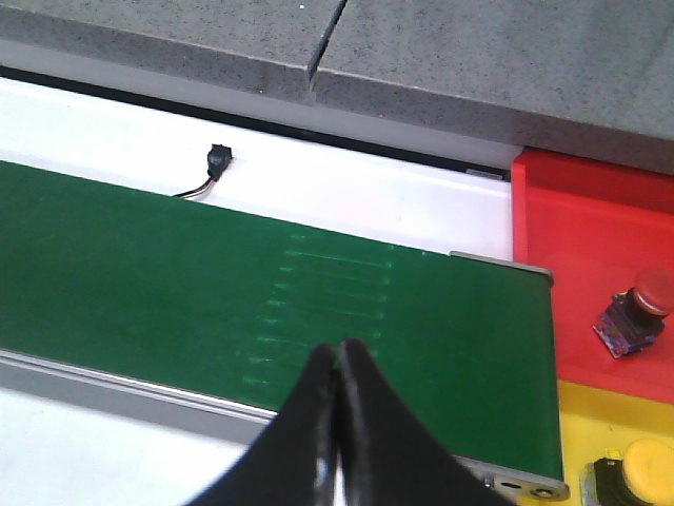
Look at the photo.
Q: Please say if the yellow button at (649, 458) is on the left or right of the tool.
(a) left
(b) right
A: (b)
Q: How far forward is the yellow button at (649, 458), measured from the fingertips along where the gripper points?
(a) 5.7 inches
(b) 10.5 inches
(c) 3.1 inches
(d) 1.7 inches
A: (a)
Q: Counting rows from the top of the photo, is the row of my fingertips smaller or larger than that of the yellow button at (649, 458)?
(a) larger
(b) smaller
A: (b)
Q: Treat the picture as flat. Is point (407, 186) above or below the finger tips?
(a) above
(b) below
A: (a)
